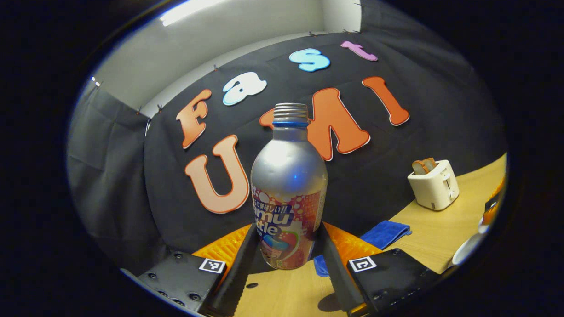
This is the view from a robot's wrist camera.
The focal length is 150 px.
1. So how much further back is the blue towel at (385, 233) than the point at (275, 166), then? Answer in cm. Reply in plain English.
The gap is 25.3 cm.
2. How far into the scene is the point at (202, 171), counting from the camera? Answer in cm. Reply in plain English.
The point at (202, 171) sits about 55.7 cm away.
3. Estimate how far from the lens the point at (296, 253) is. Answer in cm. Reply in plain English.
Depth: 10.7 cm.
